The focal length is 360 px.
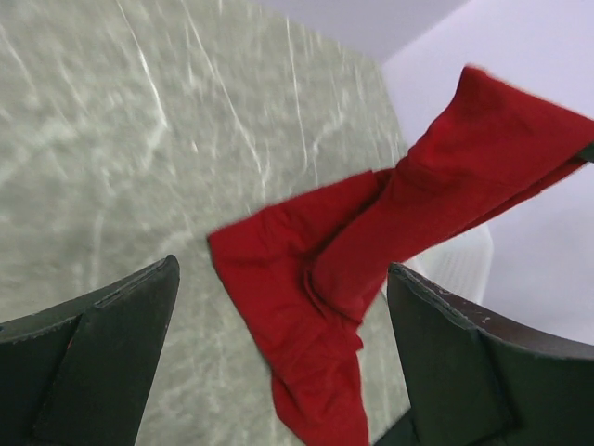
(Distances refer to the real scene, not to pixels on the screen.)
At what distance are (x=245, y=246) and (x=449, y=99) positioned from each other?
0.668 m

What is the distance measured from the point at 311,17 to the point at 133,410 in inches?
29.70

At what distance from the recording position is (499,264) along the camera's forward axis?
0.788 m

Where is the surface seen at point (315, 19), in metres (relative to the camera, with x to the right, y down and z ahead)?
(0.038, -0.406, 0.711)

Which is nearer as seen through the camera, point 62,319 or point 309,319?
point 62,319

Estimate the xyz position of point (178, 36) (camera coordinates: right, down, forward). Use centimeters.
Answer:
(-15.2, -24.5, 46.8)

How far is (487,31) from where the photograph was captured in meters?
0.768

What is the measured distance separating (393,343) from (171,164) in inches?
16.82

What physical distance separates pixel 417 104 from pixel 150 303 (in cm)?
90.0

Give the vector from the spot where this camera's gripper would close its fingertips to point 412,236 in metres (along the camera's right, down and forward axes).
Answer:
(0.117, -0.007, 0.195)

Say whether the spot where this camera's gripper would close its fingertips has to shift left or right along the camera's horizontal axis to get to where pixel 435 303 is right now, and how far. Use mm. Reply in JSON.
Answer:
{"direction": "right", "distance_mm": 44}

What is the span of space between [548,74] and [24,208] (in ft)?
2.855

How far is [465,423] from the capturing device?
79 mm

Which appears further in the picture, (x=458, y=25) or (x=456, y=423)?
(x=458, y=25)

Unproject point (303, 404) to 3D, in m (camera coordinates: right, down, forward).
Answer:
(0.008, 0.186, 0.376)

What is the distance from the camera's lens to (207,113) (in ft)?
1.505

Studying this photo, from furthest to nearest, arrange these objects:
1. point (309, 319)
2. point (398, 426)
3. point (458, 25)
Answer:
1. point (458, 25)
2. point (398, 426)
3. point (309, 319)

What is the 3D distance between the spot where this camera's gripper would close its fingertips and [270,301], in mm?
277

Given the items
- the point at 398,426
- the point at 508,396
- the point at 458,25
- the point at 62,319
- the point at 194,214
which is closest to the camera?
the point at 508,396

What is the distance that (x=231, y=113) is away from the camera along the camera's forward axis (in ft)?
1.607

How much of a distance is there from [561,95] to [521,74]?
0.087m

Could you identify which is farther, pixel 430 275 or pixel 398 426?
pixel 430 275

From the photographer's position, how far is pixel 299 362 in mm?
393

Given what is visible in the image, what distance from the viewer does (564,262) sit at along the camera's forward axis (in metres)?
0.709

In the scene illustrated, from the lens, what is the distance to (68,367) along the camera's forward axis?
79 mm

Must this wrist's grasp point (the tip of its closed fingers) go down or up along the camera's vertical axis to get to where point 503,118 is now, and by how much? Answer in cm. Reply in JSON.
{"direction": "up", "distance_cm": 10.0}

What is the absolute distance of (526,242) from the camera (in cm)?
75.1
